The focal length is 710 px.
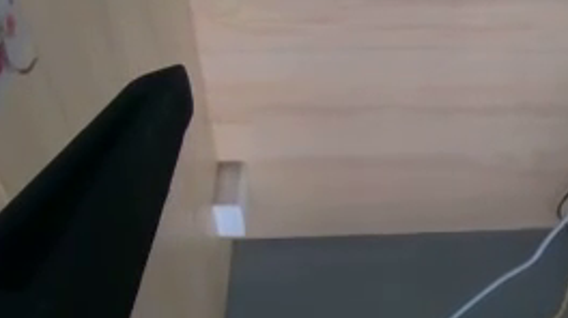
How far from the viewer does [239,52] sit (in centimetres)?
92.9

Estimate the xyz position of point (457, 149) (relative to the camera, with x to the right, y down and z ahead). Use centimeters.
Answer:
(26.5, -1.2, 106.8)

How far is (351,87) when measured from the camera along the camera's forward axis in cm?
97.2

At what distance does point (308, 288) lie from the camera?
1.201 m

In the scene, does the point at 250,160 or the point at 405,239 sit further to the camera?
the point at 405,239

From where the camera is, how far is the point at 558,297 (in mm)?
1150

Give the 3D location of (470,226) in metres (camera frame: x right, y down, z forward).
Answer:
(0.325, 0.121, 1.221)

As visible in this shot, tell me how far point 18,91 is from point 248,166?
0.698m

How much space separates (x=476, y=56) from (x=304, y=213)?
415mm

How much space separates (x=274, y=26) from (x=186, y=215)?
252mm

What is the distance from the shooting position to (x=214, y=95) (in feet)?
3.244

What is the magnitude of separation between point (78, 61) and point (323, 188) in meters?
0.678

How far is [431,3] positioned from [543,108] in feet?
0.875

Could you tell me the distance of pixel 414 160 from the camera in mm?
1088

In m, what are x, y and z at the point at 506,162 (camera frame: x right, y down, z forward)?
(0.350, 0.008, 1.090)

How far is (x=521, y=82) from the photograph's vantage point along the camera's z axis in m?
0.955

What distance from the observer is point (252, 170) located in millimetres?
1110

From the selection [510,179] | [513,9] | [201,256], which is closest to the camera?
[513,9]

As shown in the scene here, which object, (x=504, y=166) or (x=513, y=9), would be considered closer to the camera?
(x=513, y=9)

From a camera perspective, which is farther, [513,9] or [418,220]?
[418,220]

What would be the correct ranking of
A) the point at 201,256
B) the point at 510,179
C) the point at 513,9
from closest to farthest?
the point at 513,9 → the point at 201,256 → the point at 510,179

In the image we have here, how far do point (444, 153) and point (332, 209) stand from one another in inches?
8.51

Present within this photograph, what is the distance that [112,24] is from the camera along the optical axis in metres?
0.582
